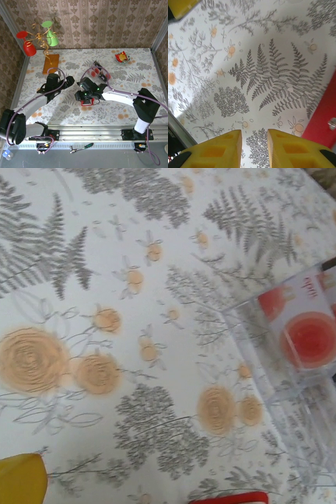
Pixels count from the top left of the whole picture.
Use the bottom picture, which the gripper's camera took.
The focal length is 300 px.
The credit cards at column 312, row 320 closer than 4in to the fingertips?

no

